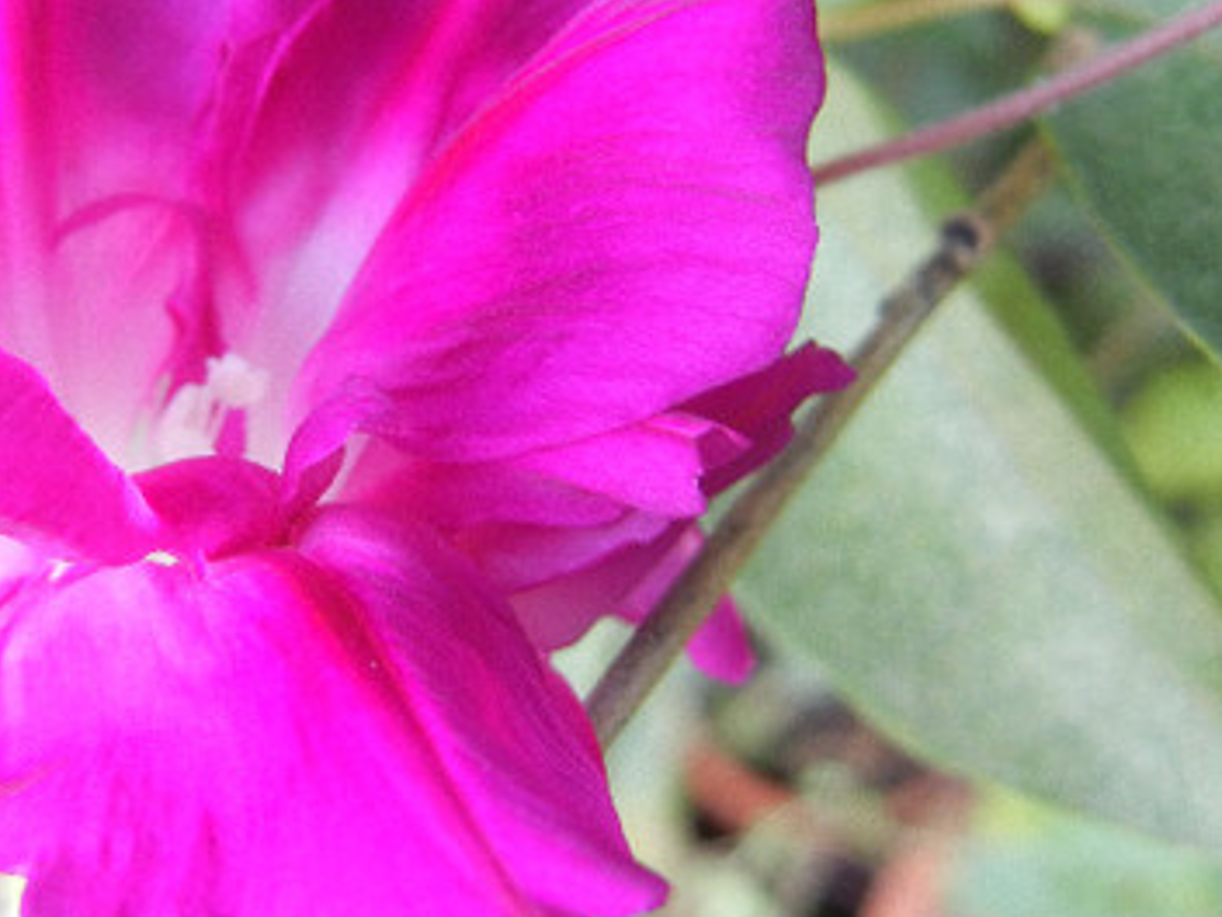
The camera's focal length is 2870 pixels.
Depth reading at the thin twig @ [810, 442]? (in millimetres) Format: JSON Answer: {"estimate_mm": 145}
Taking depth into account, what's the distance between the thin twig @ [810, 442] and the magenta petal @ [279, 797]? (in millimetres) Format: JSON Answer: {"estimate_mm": 37}
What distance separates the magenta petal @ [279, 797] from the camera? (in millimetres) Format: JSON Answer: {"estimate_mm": 124}
